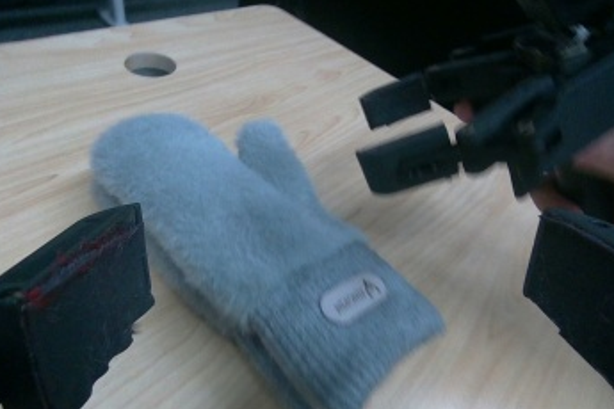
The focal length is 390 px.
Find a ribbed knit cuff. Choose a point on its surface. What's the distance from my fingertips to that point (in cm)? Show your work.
Where the fingertips would meet: at (333, 232), depth ≈ 11.4 cm
Ribbed knit cuff: at (340, 322), depth ≈ 16.6 cm
Ahead = object depth - fingertip depth = 16.6 - 11.4 = 5.2 cm
Right of the fingertips ≈ 0.8 cm
Down from the fingertips ≈ 4.3 cm
Total distance = √(ahead² + right² + down²) = √(5.2² + 0.8² + 4.3²) = 6.8 cm
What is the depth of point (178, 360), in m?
0.205
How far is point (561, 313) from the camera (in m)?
0.081
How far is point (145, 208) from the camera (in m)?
0.195
